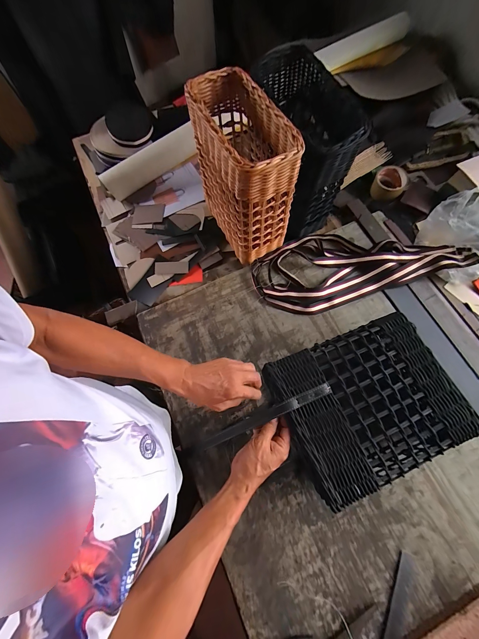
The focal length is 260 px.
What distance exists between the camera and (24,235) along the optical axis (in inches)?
54.33

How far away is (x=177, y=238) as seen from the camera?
73.5 centimetres

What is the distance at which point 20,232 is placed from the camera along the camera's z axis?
1.366 m

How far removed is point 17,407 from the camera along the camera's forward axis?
20.8 centimetres

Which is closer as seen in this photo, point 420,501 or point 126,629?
point 126,629

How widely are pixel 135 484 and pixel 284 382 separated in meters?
0.272

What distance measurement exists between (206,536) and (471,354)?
26.32 inches

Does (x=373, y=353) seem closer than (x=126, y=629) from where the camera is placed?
No

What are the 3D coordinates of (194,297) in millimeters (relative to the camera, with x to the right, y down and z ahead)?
(-115, -57, 671)

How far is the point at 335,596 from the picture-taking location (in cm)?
46.3

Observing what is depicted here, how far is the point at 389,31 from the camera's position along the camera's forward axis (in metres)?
0.897

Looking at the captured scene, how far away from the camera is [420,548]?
0.486 m

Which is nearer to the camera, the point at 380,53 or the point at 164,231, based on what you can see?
the point at 164,231

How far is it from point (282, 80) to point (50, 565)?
0.836m

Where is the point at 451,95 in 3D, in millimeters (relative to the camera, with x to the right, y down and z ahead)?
(707, -747, 868)

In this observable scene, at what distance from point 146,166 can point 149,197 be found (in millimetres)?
113

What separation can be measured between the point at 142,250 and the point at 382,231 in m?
0.677

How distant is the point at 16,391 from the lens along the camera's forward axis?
0.214m

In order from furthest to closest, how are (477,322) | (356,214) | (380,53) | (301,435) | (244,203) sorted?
(380,53) > (356,214) > (477,322) > (244,203) > (301,435)

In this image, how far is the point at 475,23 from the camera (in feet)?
3.014

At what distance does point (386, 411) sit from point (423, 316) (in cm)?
33.1

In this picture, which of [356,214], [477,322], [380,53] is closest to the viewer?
[477,322]

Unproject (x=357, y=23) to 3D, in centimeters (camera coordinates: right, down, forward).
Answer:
(51.3, -129.2, 113.5)
